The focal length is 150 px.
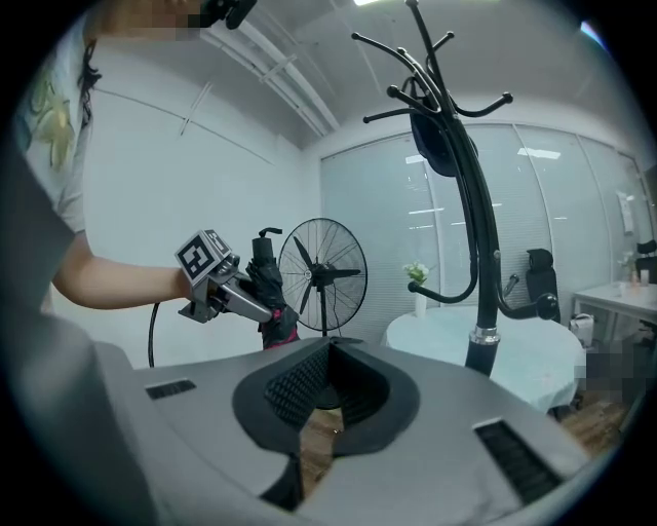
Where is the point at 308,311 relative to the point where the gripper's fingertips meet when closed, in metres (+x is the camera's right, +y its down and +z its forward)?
(-0.157, 0.355, 1.039)

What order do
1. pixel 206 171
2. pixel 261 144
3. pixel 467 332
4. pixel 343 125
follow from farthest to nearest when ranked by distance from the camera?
1. pixel 343 125
2. pixel 261 144
3. pixel 206 171
4. pixel 467 332

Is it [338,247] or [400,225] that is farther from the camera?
[400,225]

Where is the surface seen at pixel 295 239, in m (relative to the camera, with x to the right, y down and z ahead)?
(-0.265, -0.142, 1.158)

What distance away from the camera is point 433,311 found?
960mm

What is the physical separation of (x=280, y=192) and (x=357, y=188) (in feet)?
2.62

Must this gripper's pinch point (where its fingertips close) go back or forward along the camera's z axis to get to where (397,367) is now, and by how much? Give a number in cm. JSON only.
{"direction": "back", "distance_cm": 4.3}

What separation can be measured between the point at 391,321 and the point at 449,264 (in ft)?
2.19

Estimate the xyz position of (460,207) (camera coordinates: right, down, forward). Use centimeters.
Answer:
(104.7, -41.3, 99.5)

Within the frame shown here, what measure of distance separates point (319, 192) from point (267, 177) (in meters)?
0.58

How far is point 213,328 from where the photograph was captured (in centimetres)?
88.4

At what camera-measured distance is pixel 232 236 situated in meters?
1.11

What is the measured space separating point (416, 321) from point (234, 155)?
191.3cm

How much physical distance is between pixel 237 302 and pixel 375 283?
125.4 cm

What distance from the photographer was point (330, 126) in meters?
1.58

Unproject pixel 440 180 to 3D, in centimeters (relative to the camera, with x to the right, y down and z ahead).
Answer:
(93.8, -66.2, 106.7)

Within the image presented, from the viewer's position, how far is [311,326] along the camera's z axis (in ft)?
3.75

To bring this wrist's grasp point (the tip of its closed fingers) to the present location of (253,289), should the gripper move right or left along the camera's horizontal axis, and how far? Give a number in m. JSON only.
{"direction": "left", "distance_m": 0.134}

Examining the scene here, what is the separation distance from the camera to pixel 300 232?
1182 millimetres

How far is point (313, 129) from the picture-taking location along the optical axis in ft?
5.17

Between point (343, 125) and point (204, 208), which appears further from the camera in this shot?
point (343, 125)

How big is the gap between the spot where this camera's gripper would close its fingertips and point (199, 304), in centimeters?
23.7

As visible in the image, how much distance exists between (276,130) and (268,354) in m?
2.19

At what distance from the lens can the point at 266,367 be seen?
0.207 ft

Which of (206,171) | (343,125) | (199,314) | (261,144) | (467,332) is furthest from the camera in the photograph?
(343,125)

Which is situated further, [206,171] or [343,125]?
[343,125]

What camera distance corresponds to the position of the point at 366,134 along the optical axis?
138.8 centimetres
